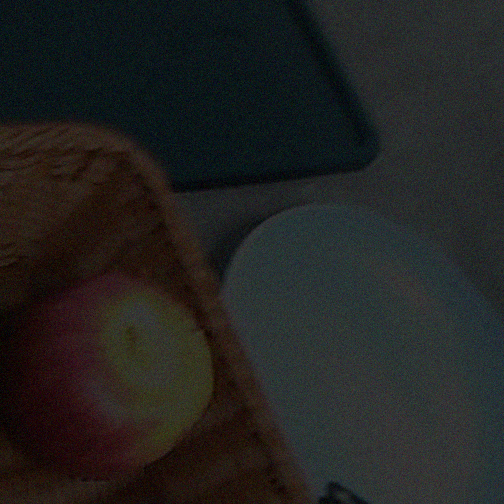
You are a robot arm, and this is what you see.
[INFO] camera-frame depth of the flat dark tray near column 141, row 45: 51.7 cm
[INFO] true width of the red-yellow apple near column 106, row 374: 7.9 cm
